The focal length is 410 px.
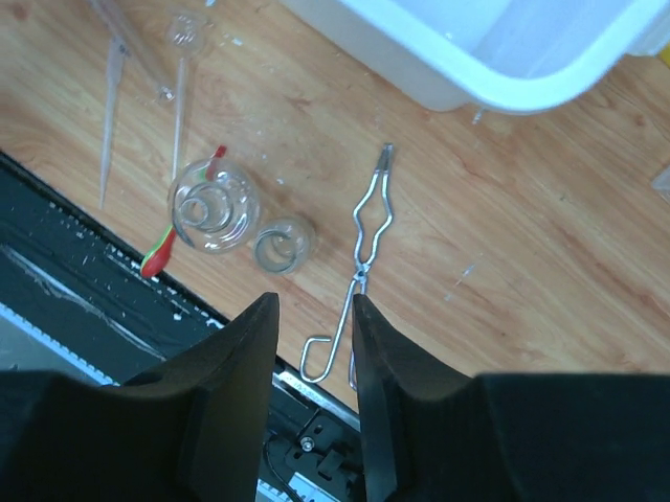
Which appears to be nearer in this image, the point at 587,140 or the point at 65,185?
the point at 587,140

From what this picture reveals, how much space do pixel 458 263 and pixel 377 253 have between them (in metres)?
0.075

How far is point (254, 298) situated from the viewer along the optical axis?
1.287 ft

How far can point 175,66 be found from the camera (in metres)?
0.360

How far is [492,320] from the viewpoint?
0.383 metres

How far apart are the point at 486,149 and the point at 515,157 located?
0.088 ft

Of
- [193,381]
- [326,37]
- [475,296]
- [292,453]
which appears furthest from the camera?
[292,453]

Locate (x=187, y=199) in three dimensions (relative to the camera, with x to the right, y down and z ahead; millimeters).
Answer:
(-111, -38, 314)

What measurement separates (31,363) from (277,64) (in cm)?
38.8

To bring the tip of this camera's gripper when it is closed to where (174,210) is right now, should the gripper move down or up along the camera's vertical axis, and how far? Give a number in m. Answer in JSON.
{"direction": "up", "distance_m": 0.051}

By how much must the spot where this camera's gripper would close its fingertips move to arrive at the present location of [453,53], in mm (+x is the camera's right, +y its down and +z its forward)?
(61, -106, 31)

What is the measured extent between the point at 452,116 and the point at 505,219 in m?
0.103

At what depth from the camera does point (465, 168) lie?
361 millimetres

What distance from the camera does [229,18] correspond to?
351 millimetres

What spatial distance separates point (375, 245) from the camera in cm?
37.3

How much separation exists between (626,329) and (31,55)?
1.976 feet

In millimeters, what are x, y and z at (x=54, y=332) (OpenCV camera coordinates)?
(-279, 85, 406)

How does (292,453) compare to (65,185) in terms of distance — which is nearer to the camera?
(65,185)

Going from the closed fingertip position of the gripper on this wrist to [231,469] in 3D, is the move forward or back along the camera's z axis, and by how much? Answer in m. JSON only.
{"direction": "back", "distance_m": 0.068}

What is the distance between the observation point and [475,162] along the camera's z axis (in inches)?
14.16

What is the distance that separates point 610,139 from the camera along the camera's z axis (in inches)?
13.78

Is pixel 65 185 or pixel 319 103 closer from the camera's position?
pixel 319 103

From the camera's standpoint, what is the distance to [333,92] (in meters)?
0.356

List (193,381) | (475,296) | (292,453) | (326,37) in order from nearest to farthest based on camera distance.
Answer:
(193,381), (326,37), (475,296), (292,453)

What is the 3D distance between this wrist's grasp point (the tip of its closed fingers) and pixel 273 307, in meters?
0.018

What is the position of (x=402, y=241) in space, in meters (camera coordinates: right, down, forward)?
(0.065, -0.007, 0.375)

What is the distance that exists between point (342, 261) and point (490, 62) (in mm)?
216
